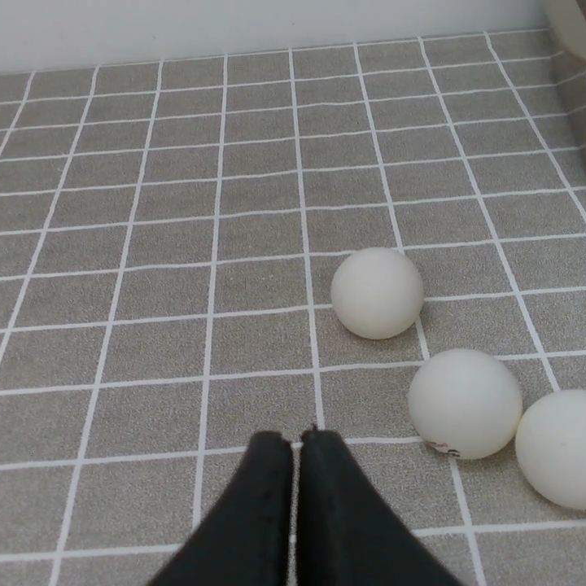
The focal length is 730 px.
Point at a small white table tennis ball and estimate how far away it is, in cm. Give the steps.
Position in the image: (465, 393)
Edge pixels: (412, 382), (517, 423)
Size in pixels = sqrt((517 - 412)^2 + (423 - 382)^2) = 113 px
Actual size: about 3.9 cm
Depth = focal length * actual size / size in pixels = 730 * 3.9 / 113 = 25.2 cm
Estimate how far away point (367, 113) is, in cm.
47.5
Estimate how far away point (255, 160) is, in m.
0.44
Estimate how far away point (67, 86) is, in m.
0.53
